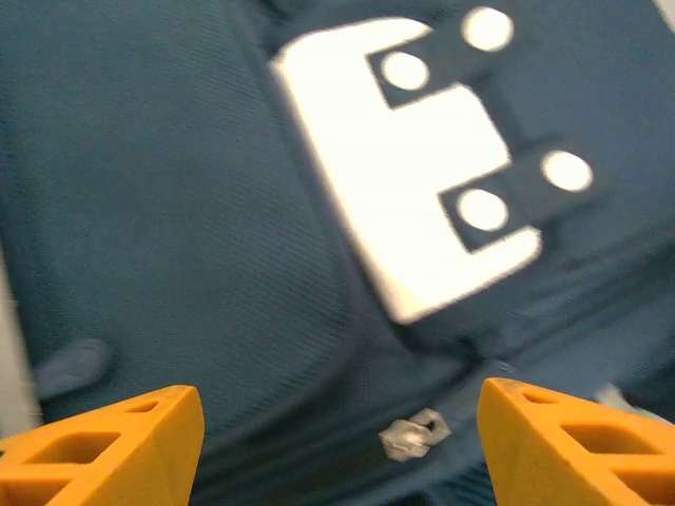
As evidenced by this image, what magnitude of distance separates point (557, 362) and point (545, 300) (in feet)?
0.075

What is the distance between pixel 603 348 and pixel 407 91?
4.71 inches

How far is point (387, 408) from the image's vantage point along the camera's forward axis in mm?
137

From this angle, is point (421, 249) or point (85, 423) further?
point (421, 249)

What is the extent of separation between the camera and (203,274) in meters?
0.135

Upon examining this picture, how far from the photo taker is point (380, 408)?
0.136m

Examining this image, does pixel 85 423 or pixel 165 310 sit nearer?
pixel 85 423

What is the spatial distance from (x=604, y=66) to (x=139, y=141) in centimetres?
18.3

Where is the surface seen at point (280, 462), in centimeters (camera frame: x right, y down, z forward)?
(-1.7, 6.9, 13.3)

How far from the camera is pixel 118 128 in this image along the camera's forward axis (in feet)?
0.482

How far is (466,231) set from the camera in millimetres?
145

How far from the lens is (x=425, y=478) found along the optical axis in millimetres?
135

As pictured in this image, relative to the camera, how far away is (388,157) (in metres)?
0.151

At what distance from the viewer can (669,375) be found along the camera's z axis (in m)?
0.148

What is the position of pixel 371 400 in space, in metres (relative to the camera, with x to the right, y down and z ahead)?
(0.013, 0.049, 0.136)

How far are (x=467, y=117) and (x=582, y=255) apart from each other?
0.216 ft

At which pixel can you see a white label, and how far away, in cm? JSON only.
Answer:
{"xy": [406, 195], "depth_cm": 14.7}
